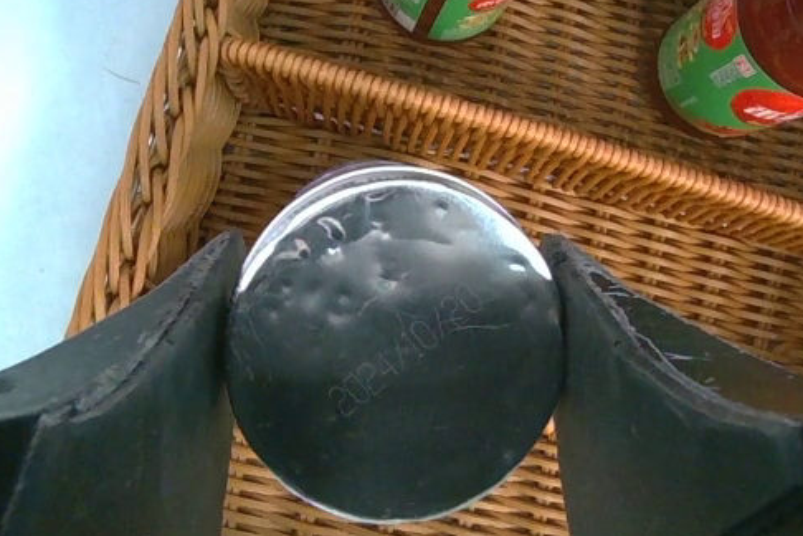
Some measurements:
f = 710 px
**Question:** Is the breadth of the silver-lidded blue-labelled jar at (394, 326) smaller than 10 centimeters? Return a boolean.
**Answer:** True

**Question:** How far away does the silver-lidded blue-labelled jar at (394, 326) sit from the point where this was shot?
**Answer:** About 4.5 inches

